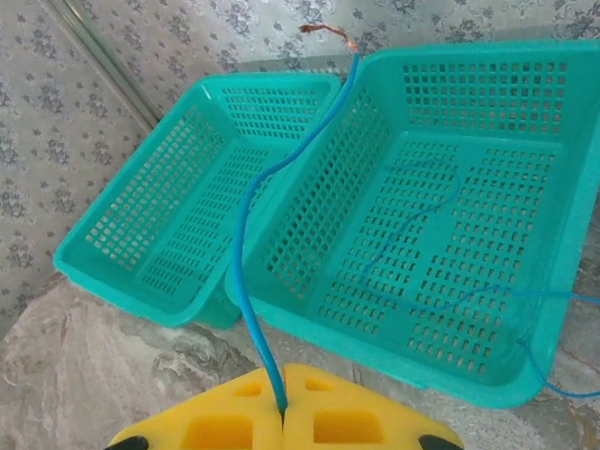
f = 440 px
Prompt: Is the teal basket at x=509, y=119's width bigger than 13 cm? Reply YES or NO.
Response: YES

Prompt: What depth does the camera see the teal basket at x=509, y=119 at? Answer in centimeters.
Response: 47.9

